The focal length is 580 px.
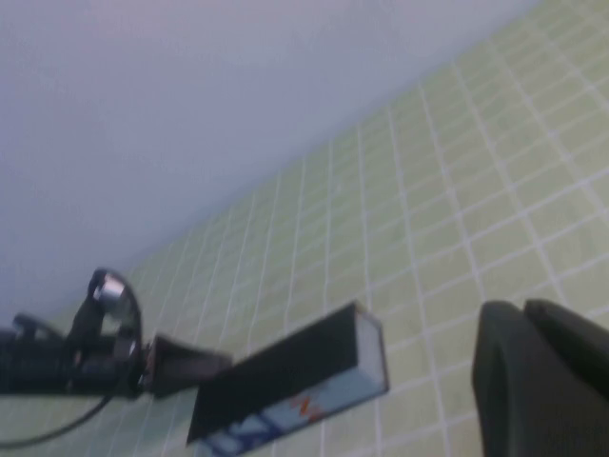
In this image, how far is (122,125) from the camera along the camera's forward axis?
32.14 inches

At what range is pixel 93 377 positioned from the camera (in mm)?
474

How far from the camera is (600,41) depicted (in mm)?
570

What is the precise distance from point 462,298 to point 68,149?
2.105ft

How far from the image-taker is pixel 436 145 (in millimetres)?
627

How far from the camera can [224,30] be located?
724mm

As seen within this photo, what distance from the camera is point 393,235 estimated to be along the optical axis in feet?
1.810

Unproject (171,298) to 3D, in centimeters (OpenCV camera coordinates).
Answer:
(-17.9, 7.9, 79.3)

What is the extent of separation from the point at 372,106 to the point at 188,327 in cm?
38.4

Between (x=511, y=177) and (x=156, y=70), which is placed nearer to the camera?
(x=511, y=177)

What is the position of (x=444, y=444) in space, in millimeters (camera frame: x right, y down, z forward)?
(88, 126, 361)

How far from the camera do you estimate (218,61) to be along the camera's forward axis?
75.0cm

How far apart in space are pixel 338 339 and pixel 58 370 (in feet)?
0.748

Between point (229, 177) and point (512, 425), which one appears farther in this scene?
point (229, 177)

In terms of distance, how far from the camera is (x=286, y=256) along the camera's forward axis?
2.180ft

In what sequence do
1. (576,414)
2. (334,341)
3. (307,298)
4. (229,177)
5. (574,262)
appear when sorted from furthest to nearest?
(229,177) > (307,298) > (334,341) > (574,262) > (576,414)

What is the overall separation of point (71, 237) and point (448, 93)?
24.77 inches

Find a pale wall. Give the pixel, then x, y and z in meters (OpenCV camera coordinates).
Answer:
(190, 114), at (-0.155, -0.175, 0.802)
